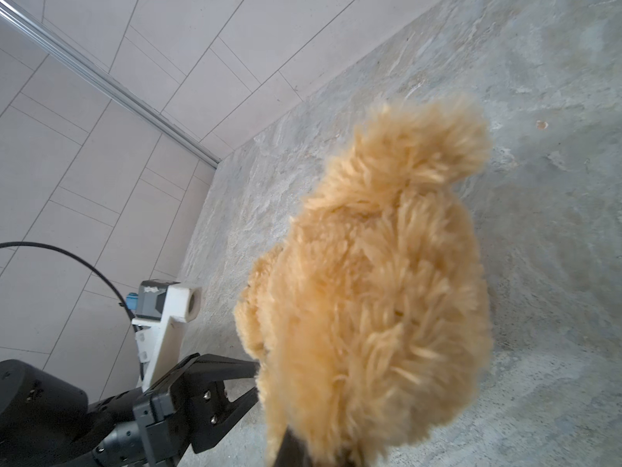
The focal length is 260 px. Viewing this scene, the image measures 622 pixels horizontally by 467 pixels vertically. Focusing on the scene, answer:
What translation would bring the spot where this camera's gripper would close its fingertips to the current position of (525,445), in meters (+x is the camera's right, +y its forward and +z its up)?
(0.142, 0.072, -0.074)

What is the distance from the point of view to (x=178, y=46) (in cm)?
61.8

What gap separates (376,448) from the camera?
2.41 inches

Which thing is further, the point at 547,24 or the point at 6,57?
the point at 6,57

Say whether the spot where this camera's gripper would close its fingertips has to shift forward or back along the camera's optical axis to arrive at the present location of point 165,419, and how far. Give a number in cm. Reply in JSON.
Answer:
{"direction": "forward", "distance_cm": 12.1}

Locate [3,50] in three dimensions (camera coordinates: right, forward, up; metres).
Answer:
(-0.678, 0.620, 0.379)

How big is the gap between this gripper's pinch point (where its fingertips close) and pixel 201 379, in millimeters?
191

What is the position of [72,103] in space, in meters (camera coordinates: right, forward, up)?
(-0.594, 0.687, 0.304)

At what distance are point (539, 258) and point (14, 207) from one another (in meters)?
0.904

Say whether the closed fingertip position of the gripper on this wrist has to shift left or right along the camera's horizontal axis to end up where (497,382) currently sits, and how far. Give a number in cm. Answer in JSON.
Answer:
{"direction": "right", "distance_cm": 13.9}

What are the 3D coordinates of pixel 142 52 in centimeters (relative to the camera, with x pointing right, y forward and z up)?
(-39.5, 65.1, 39.6)

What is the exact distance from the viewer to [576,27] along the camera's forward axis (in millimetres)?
267

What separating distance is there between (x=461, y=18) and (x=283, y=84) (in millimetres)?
379

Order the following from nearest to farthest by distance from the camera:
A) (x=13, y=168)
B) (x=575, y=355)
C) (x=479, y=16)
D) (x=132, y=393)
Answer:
(x=575, y=355), (x=132, y=393), (x=479, y=16), (x=13, y=168)

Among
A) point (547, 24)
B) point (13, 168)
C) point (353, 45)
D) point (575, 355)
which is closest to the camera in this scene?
point (575, 355)

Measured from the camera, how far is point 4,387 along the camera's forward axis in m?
0.190

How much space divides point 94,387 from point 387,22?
95.8cm

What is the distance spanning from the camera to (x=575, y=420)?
0.154 meters

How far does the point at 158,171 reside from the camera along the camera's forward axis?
0.797 meters

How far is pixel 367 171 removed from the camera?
7.5 centimetres

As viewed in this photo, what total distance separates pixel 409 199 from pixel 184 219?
862 millimetres

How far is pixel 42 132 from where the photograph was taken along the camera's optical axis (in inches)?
25.08

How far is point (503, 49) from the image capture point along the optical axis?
31.3 centimetres

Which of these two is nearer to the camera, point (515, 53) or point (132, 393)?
point (132, 393)

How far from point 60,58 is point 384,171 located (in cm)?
94.9

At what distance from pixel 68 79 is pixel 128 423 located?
823 millimetres

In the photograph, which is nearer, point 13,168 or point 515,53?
point 515,53
